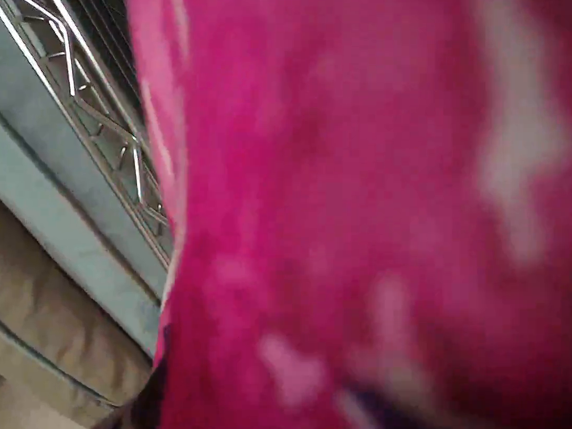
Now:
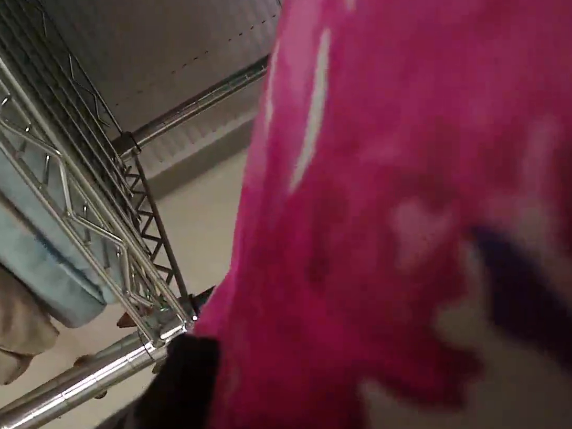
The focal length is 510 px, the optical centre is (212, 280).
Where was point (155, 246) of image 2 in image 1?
hidden
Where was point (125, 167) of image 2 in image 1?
hidden
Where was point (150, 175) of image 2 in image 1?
hidden
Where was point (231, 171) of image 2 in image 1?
hidden
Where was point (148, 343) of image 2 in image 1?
hidden
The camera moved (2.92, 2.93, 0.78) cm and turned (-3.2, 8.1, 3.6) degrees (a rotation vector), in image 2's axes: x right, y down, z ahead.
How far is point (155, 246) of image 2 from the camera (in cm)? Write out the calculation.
Match in image 1: hidden, so can't triangulate
Depth by eye ≈ 48.2 cm
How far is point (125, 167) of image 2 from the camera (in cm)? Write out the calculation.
Match in image 1: hidden, so can't triangulate
Depth by eye ≈ 66.4 cm
